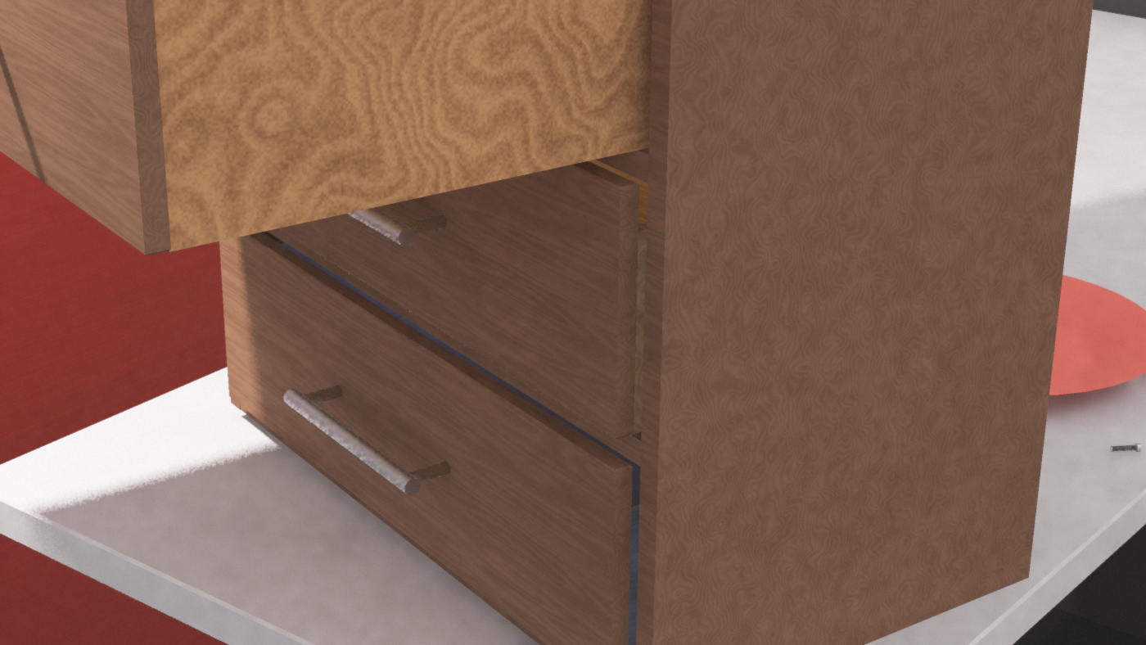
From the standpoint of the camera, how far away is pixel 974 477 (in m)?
1.22

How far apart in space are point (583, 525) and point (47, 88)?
1.232 ft

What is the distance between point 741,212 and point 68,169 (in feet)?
1.09

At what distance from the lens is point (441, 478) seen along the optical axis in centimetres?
123.5

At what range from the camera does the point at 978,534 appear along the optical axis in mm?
1239

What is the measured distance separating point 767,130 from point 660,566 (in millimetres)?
239

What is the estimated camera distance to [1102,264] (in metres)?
1.78

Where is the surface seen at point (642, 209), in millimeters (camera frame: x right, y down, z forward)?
(47, -76, 1385)

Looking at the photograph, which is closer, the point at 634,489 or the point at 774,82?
the point at 774,82

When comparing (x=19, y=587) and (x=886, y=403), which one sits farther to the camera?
(x=19, y=587)

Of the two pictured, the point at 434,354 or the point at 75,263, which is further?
the point at 75,263

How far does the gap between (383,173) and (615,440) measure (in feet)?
0.76

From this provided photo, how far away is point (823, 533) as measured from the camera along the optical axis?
115.4cm

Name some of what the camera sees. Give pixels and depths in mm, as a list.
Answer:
- bolt (1126, 448): 1444 mm

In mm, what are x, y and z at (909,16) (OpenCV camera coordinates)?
(174, -158, 1059)

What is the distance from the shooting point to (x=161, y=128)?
85.6 cm

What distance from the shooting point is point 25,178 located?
5.948 feet

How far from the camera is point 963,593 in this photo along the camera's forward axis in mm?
1250
